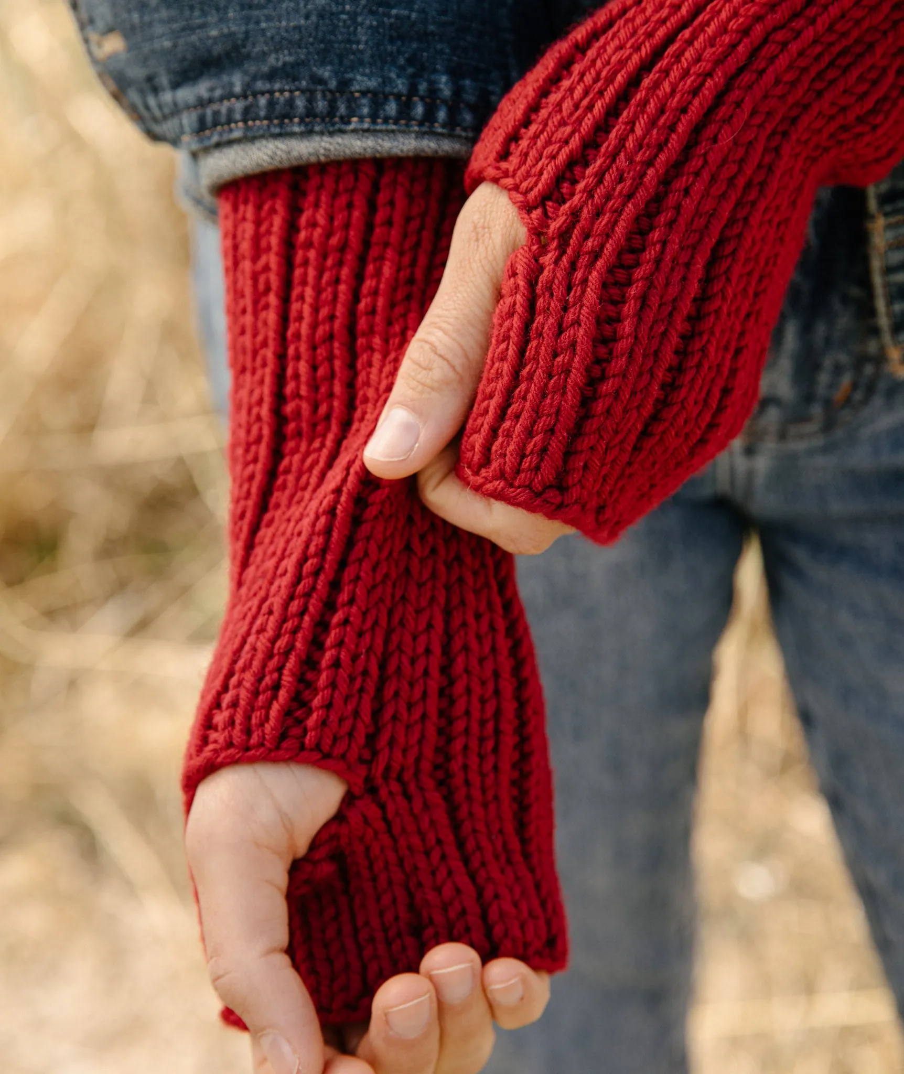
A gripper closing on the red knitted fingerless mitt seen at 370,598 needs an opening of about 74 millimeters.
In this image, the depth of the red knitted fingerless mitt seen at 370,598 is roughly 337 millimeters.
